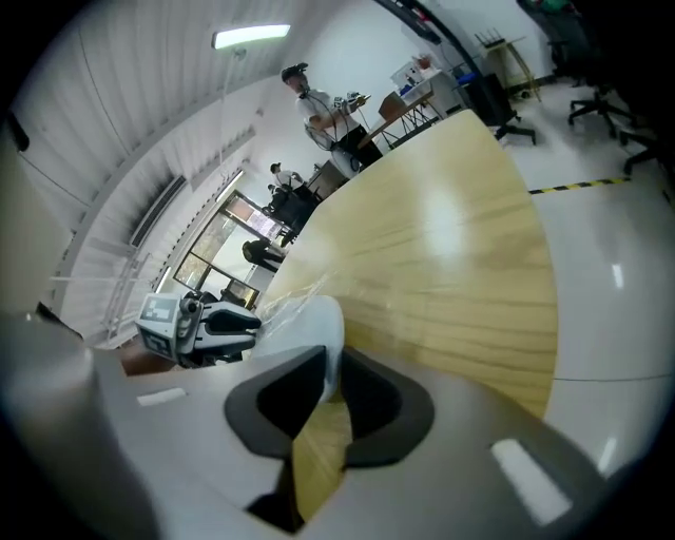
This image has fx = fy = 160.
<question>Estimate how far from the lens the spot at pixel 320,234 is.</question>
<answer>Roughly 16.0 inches from the viewpoint.</answer>
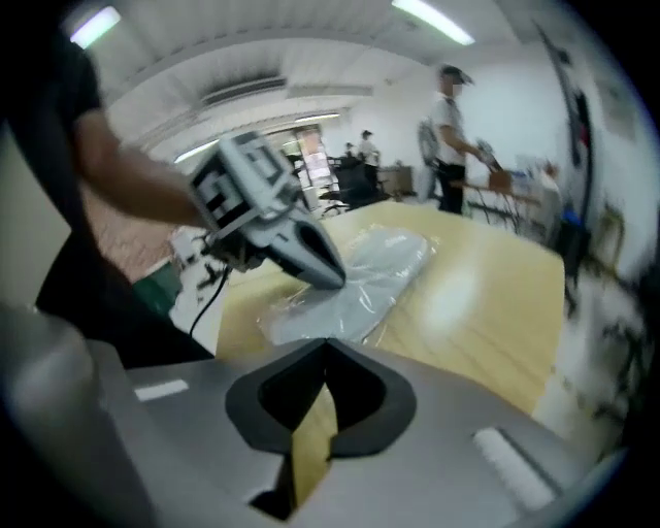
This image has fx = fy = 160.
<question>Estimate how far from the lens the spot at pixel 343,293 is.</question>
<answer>Roughly 7.4 inches from the viewpoint.</answer>
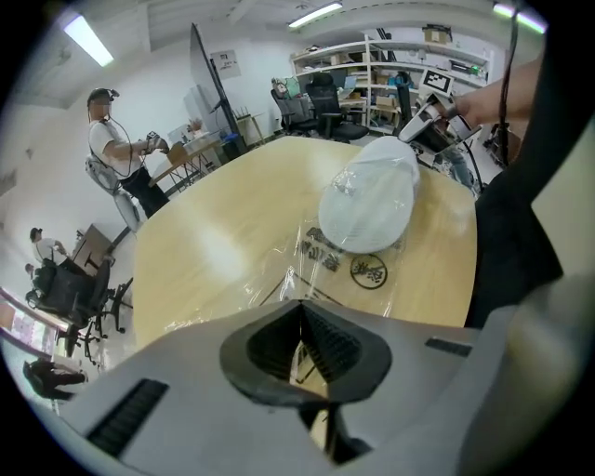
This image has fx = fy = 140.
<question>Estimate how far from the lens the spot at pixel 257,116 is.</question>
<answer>Roughly 96.1 inches from the viewpoint.</answer>
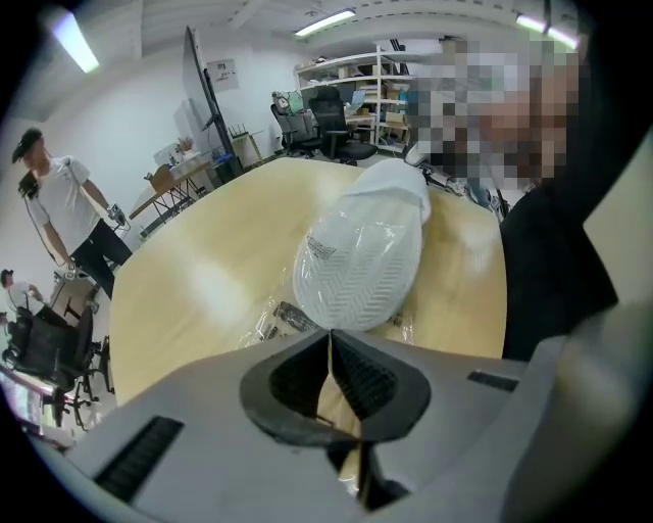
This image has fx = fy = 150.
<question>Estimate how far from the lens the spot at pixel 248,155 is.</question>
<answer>Roughly 94.3 inches from the viewpoint.</answer>
